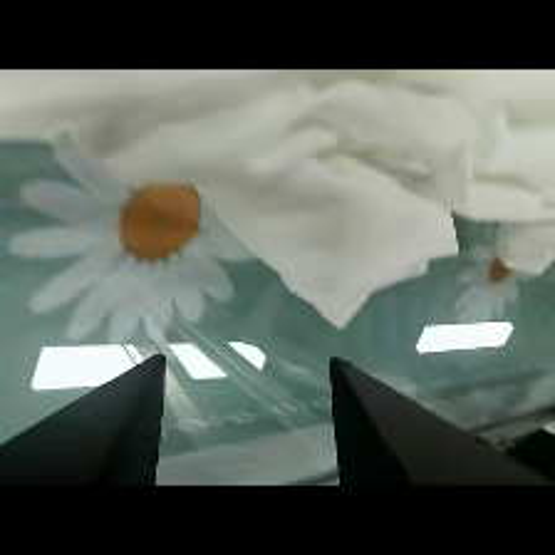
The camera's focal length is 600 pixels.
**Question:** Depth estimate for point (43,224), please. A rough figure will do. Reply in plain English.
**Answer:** The depth of point (43,224) is 22 cm.

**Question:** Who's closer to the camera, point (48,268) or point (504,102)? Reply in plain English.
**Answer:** Of point (48,268) and point (504,102), the camera is closer to point (48,268).

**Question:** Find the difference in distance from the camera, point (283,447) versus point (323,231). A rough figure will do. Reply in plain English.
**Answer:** The distance from the camera to point (283,447) minus the distance to point (323,231) comes out to 6 cm.

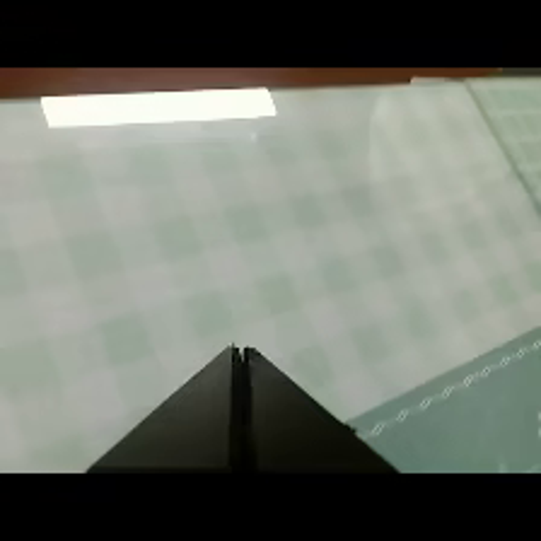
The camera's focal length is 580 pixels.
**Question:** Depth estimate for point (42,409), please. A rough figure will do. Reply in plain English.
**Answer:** The depth of point (42,409) is 41 cm.

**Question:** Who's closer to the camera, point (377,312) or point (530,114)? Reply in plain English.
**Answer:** Of point (377,312) and point (530,114), the camera is closer to point (377,312).

